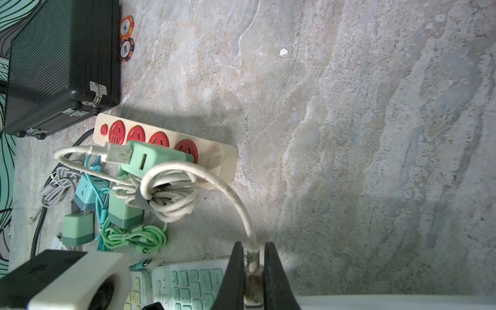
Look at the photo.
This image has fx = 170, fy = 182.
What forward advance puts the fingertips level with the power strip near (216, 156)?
around 93 mm
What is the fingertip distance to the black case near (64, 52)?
around 386 mm
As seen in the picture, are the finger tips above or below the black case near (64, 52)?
below
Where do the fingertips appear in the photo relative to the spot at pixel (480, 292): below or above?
above
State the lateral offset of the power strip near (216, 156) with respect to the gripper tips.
38 mm to the left
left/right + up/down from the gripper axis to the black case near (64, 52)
289 mm to the left and 98 mm up
